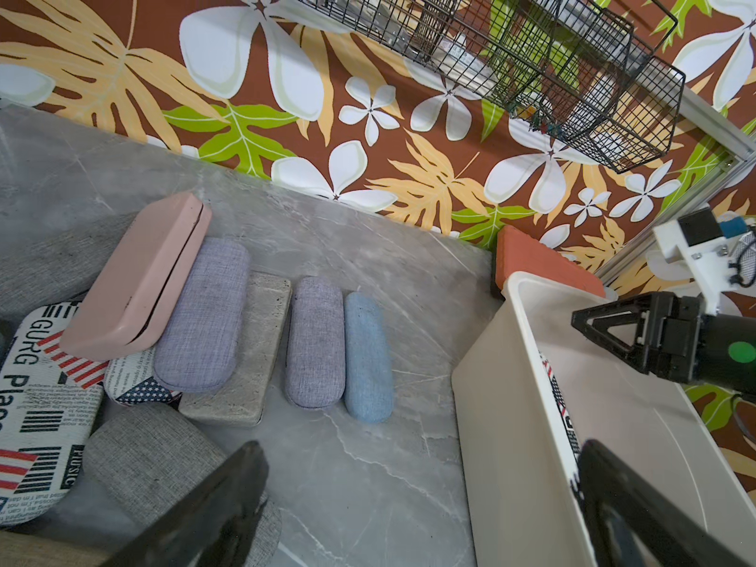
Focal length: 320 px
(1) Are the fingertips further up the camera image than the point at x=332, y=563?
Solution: Yes.
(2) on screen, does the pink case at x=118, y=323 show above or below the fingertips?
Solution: The pink case at x=118, y=323 appears above the fingertips in the image.
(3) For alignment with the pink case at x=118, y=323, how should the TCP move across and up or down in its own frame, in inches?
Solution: Move 9 in left and 2 in down.
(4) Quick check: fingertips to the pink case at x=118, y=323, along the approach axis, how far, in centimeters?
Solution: Approx. 14 cm.
